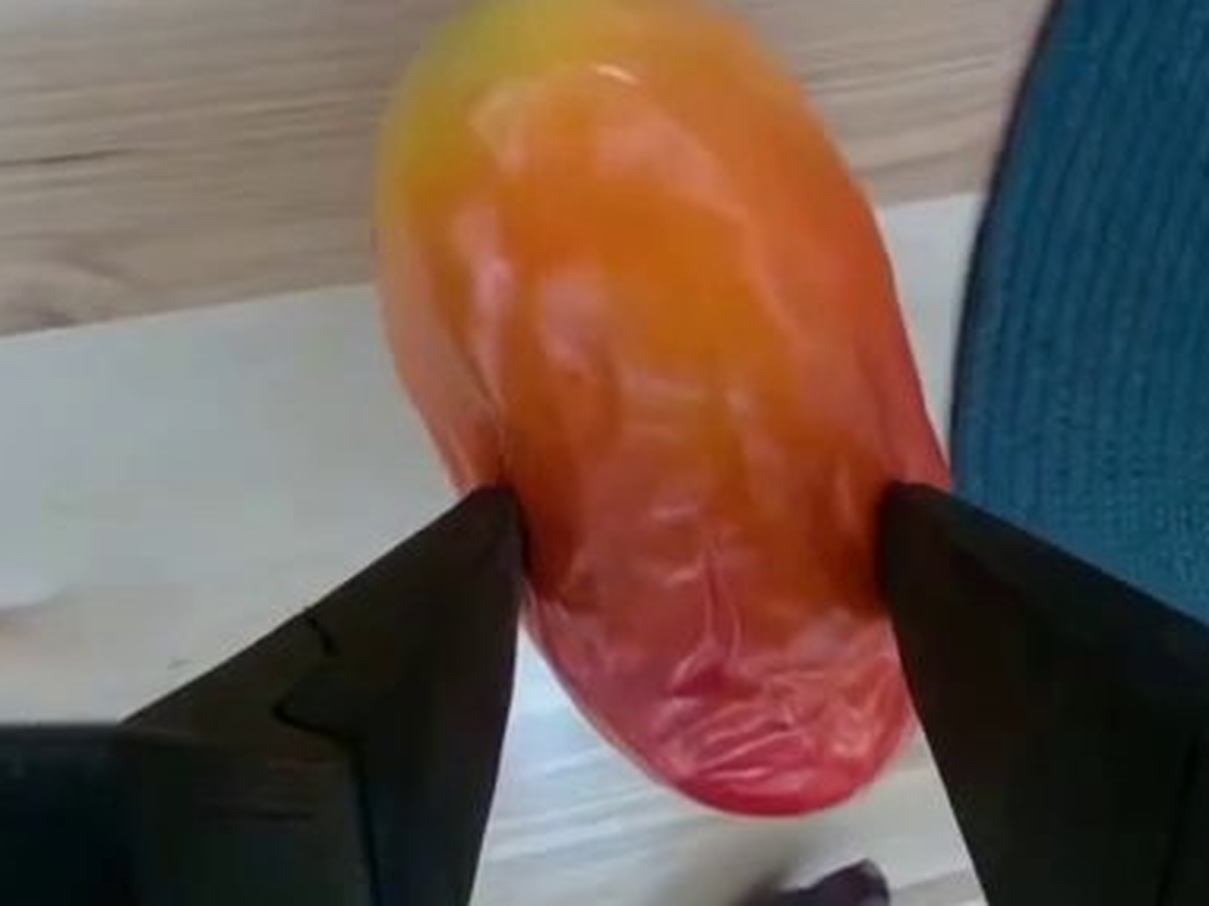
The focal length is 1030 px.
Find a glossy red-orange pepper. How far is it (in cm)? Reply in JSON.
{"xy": [642, 298], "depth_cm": 9.9}
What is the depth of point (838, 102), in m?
0.13
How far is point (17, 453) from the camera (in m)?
0.13
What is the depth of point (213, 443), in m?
0.14
